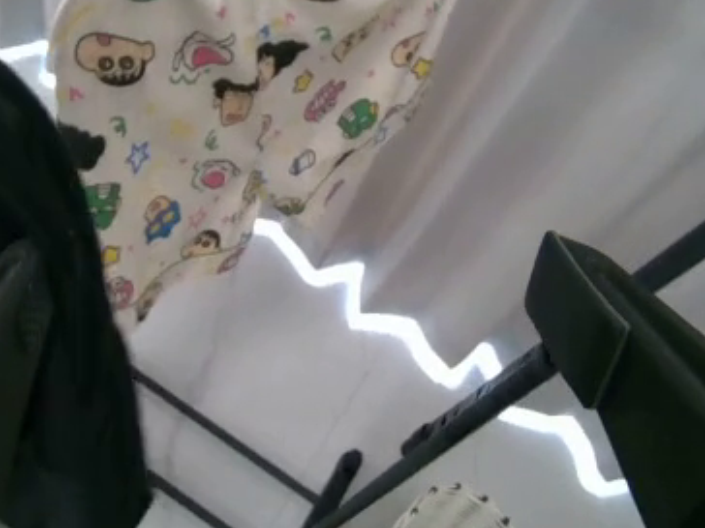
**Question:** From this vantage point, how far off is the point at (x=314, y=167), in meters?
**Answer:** 0.633m

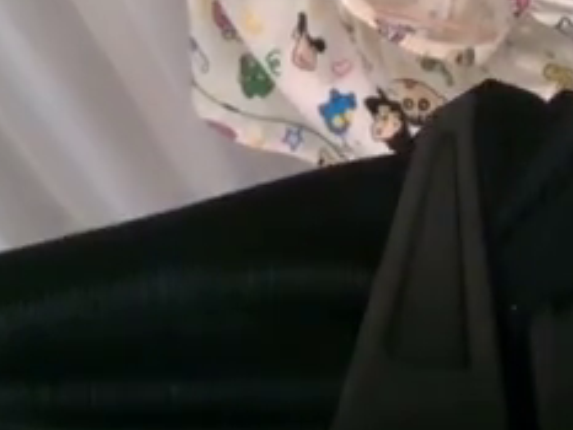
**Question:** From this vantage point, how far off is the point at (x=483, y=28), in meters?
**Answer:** 0.554m

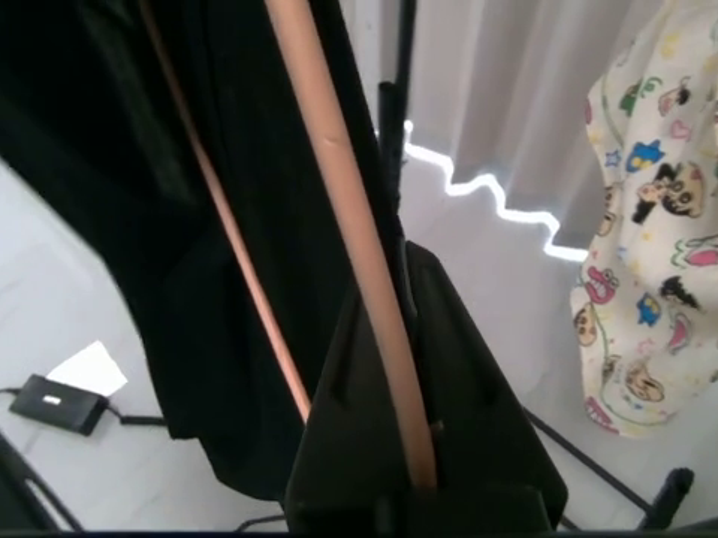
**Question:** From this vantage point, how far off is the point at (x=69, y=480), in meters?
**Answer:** 1.058m

